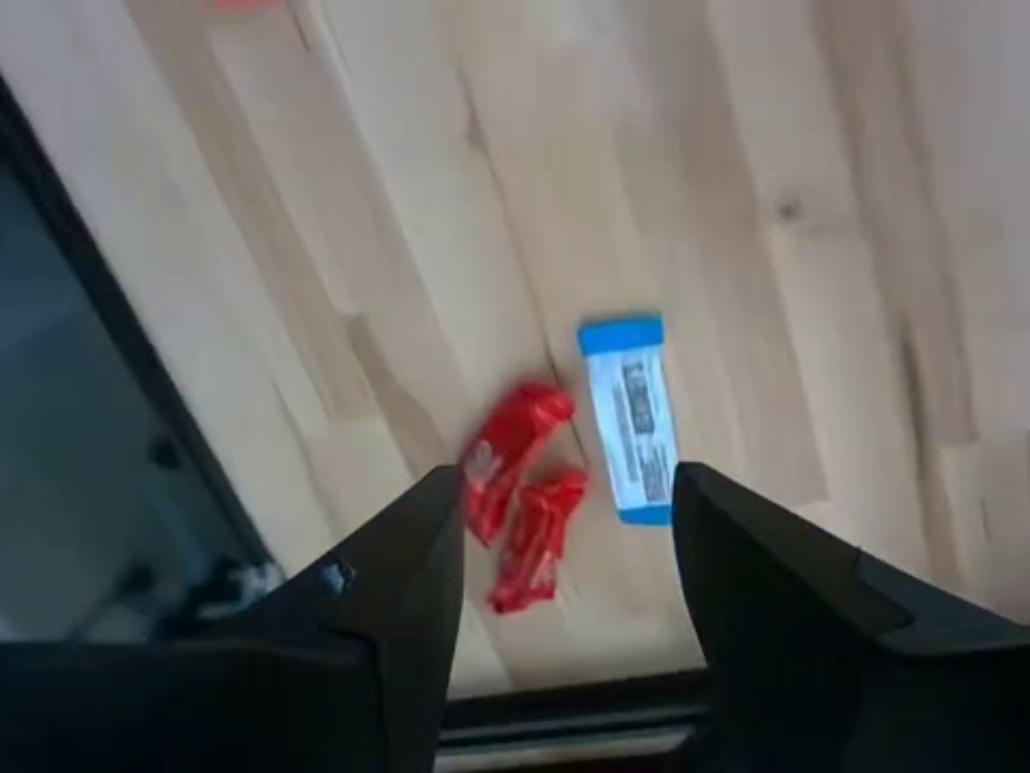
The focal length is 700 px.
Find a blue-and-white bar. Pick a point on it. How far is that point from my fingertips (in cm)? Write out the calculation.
Where the fingertips would meet: at (586, 501), depth ≈ 10.9 cm
Blue-and-white bar: at (629, 419), depth ≈ 29.0 cm
Forward = object depth - fingertip depth = 29.0 - 10.9 = 18.1 cm
Right of the fingertips ≈ 3.5 cm
Down from the fingertips ≈ -0.3 cm
Straight-line distance = √(forward² + right² + down²) = √(18.1² + 3.5² + (-0.3)²) = 18.4 cm
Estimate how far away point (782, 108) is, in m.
0.238
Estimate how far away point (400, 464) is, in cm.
33.1
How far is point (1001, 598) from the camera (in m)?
0.294
